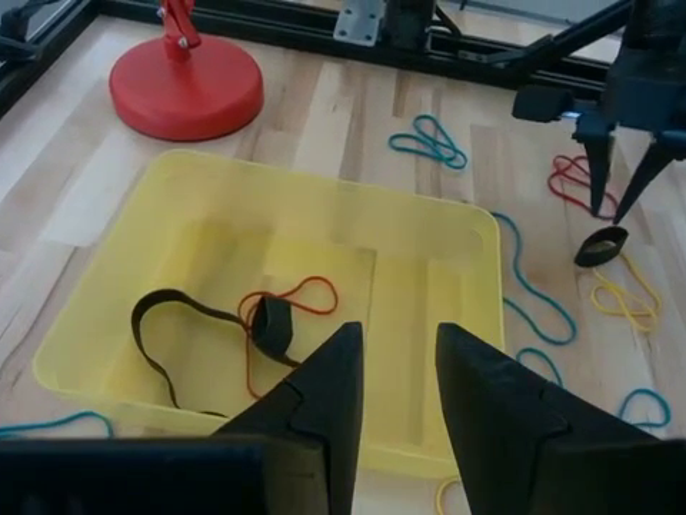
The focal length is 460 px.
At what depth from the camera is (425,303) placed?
36.3cm

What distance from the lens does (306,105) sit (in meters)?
0.496

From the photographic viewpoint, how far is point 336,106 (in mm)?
500

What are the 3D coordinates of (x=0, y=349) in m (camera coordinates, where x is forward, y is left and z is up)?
(0.308, 0.224, -0.061)

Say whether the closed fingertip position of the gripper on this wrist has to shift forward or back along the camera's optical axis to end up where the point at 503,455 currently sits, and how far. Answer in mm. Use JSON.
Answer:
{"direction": "back", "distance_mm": 41}

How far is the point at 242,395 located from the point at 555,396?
265 millimetres

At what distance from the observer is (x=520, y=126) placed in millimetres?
515

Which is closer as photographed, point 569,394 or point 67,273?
point 569,394

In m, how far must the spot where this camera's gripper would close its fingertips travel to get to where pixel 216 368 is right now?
0.234

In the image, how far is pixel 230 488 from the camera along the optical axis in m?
0.035

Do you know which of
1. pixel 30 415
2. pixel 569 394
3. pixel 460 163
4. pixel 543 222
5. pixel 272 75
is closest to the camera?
pixel 569 394

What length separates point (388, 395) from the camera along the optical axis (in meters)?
0.315

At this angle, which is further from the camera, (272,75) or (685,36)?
(272,75)

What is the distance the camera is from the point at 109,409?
25.6 cm

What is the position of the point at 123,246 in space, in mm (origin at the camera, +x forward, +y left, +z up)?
(308, 144, 7)

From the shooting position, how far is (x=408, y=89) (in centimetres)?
53.2

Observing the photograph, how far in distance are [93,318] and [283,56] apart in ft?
1.258

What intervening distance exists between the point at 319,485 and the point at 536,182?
0.467m

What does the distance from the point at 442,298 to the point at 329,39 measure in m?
0.354

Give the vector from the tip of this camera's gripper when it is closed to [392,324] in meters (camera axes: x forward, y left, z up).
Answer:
(0.240, -0.023, -0.030)

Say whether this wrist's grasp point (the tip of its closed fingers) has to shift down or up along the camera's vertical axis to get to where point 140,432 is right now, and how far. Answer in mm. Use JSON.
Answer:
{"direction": "down", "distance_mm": 87}

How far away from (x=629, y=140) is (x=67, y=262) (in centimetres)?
58.4

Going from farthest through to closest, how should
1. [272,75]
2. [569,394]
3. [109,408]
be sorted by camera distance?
[272,75]
[109,408]
[569,394]

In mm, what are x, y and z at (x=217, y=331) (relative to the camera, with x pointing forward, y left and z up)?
(330, 88, -52)

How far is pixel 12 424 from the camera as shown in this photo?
0.282 metres

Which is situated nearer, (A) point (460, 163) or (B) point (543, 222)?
(B) point (543, 222)

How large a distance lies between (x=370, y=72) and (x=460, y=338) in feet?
1.672
